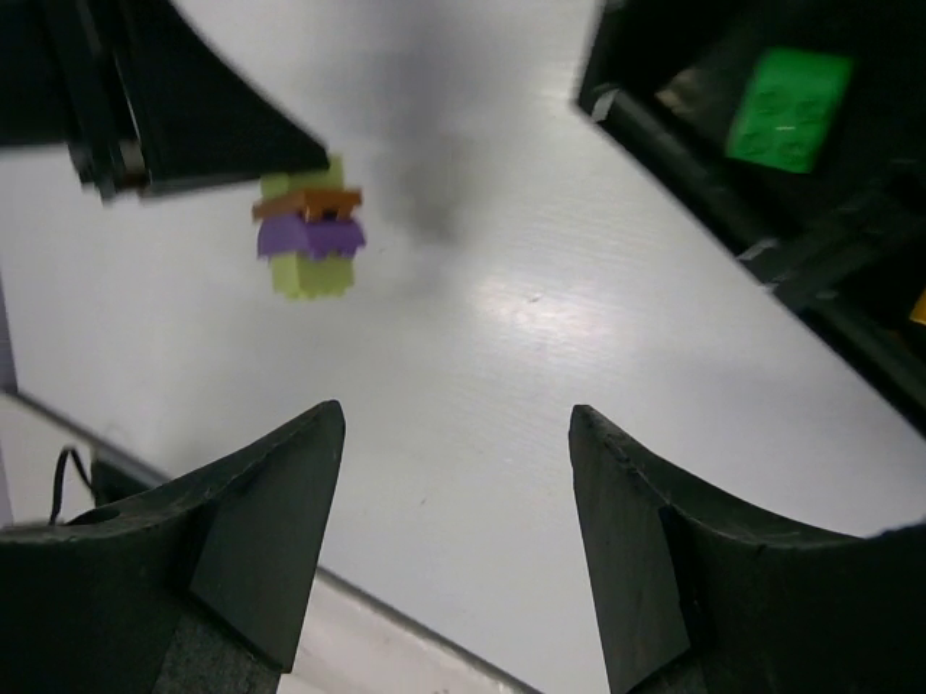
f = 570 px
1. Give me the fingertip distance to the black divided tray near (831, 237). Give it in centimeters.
14.8 cm
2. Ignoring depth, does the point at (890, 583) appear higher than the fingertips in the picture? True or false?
False
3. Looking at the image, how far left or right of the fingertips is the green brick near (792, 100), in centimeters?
Right: 13.2 cm
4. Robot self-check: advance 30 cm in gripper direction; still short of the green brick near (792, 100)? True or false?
False
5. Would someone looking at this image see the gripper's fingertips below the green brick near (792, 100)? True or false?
True
